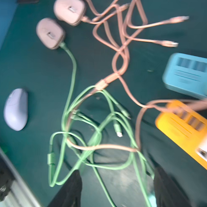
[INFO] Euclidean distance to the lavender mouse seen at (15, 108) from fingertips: 39.2 cm.
